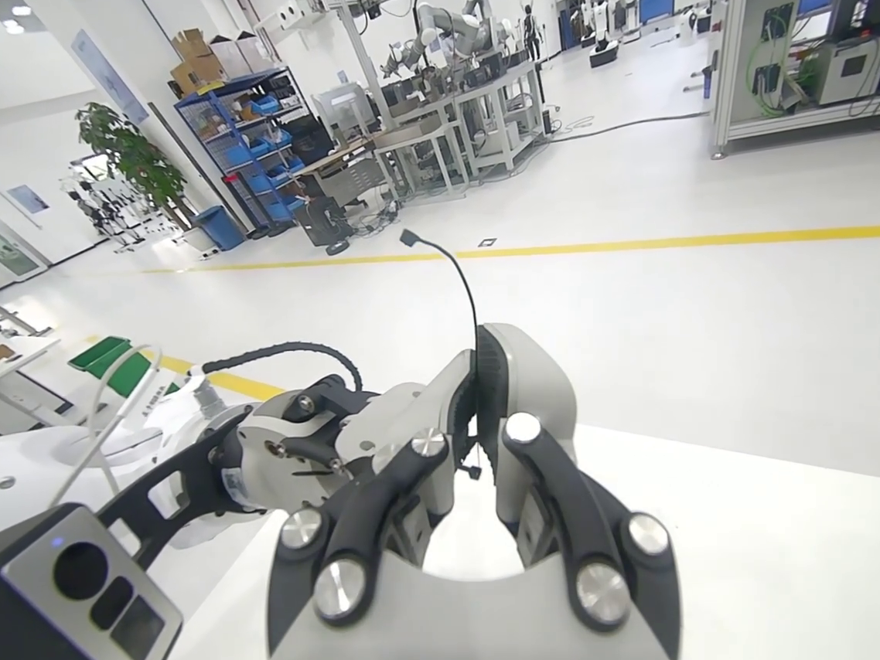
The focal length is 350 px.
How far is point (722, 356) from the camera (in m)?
1.28
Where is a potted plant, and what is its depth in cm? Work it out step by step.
Position in the image: (113, 135)
Edges: (125, 177), (156, 147)
Apparent size = sqrt((156 - 125)**2 + (177 - 147)**2) = 43 px
Real size ~ 58.9 cm
Distance = focal length * real size / apparent size = 350 * 58.9 / 43 = 479.4 cm
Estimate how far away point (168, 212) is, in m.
5.24
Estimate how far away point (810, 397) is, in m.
1.08
